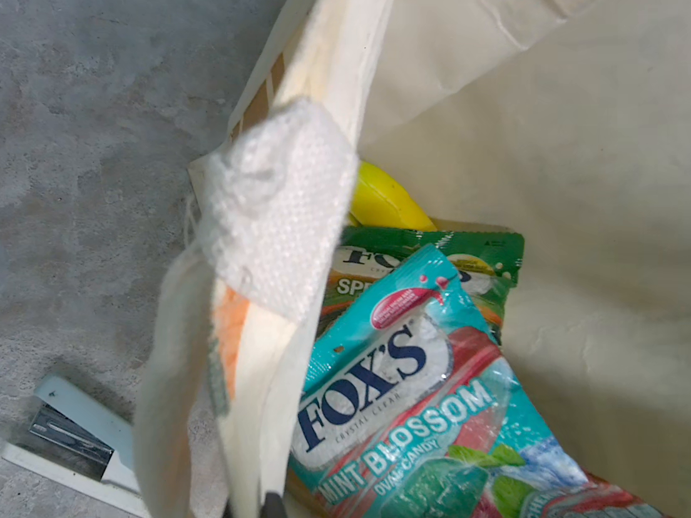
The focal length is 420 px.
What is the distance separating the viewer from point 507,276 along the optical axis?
0.253 m

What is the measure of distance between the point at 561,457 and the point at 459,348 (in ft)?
0.176

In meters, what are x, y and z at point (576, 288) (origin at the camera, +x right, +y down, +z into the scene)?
(0.121, 0.016, 0.266)

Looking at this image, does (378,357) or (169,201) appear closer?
(378,357)

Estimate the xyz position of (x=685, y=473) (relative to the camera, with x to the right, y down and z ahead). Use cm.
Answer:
(15.5, 9.5, 24.0)

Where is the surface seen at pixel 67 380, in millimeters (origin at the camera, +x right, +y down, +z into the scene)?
(-188, 77, 250)

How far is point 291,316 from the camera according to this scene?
0.083 m

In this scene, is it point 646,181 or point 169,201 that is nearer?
point 646,181

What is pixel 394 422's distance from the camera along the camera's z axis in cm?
19.1

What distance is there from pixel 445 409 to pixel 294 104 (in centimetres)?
14.9

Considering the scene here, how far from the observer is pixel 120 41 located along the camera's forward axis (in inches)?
13.57

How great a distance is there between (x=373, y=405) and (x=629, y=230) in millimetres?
145

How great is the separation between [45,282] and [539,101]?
12.21 inches

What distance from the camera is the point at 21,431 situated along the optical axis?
22.9cm

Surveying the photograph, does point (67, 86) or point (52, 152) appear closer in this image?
point (52, 152)

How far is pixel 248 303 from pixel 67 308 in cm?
25.9

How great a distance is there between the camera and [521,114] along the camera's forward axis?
0.732 ft

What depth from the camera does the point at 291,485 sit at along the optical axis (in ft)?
0.660

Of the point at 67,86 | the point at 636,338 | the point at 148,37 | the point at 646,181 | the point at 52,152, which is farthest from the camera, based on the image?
the point at 148,37

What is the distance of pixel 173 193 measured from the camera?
0.325 metres

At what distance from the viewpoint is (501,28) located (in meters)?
0.169

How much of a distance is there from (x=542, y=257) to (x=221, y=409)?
0.762 ft

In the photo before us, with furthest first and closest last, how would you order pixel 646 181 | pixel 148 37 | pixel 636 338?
1. pixel 148 37
2. pixel 636 338
3. pixel 646 181
